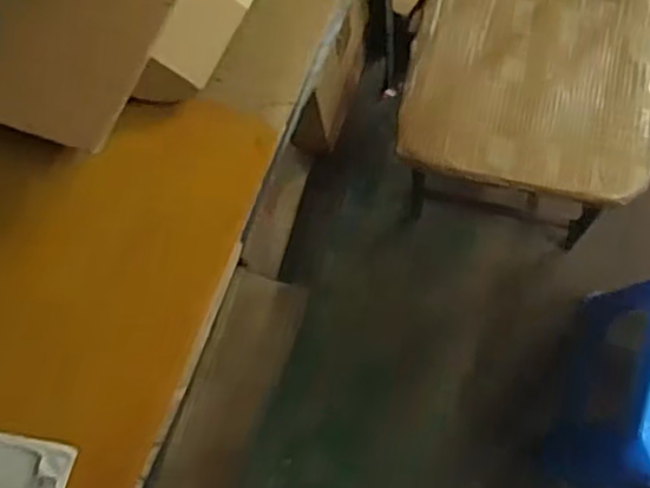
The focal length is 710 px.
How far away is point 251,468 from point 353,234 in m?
0.44

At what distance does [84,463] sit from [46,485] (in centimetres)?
3.2

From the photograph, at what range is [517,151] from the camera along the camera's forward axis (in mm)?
999

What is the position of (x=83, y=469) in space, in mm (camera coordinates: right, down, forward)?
(-209, 194, 720)

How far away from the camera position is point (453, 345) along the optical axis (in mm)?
1417

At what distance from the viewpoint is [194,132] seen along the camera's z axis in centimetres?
76.2

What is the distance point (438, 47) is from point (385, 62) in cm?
34.8

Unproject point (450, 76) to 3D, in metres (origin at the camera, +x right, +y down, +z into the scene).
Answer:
(0.190, -0.254, 1.033)

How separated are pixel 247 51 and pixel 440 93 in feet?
1.11

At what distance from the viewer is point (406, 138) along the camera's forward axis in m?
1.02

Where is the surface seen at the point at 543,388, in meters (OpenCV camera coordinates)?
(0.433, 0.276, 1.407)

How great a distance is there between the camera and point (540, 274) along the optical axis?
1.44 meters

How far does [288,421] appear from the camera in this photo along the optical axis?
52.55 inches

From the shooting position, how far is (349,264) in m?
1.40

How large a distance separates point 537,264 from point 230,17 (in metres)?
0.90

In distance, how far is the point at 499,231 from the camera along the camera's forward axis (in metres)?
1.46

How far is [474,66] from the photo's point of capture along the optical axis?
1.03 metres

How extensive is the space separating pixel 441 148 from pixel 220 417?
58.3 cm
